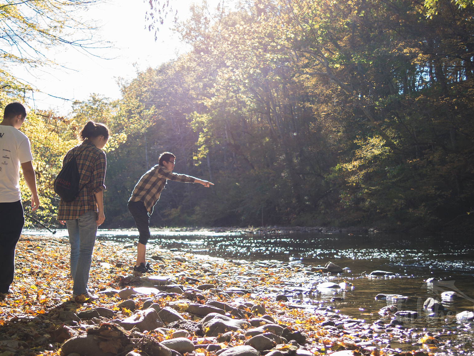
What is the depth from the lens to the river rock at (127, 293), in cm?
436.3
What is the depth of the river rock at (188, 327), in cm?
339.3
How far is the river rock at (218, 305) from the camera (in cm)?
411.7
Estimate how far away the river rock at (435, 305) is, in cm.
447.7
